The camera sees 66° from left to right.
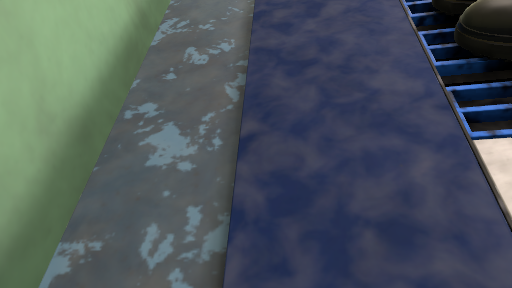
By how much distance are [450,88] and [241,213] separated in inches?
13.18

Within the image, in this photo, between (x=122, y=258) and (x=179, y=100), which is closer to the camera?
(x=122, y=258)

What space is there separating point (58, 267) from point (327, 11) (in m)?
0.519

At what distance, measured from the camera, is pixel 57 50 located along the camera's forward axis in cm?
79.5

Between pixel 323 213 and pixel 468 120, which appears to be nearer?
pixel 323 213

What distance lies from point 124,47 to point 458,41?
2.799 feet

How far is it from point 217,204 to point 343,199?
0.130 meters

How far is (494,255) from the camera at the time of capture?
1.005 feet

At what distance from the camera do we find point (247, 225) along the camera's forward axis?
361mm

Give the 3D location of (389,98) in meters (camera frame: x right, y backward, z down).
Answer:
(0.156, -0.458, -0.053)

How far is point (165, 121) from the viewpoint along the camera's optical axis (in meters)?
0.524

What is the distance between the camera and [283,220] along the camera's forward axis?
35.9cm

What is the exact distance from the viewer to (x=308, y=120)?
1.483 ft

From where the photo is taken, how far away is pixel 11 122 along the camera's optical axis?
65.8 centimetres

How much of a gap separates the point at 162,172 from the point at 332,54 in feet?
0.916

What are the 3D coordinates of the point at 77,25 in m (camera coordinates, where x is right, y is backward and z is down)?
(-0.397, -0.873, -0.263)

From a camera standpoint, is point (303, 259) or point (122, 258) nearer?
point (303, 259)

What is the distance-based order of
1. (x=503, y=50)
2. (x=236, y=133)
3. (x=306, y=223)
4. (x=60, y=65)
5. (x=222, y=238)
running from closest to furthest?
(x=306, y=223) → (x=222, y=238) → (x=236, y=133) → (x=503, y=50) → (x=60, y=65)

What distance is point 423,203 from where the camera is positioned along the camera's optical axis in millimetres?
350

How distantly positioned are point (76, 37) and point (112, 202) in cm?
57.6

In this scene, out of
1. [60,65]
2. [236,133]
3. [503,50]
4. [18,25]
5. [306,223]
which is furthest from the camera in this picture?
[60,65]

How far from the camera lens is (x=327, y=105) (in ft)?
1.529

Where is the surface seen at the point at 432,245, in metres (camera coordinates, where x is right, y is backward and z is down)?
(0.144, -0.320, 0.083)
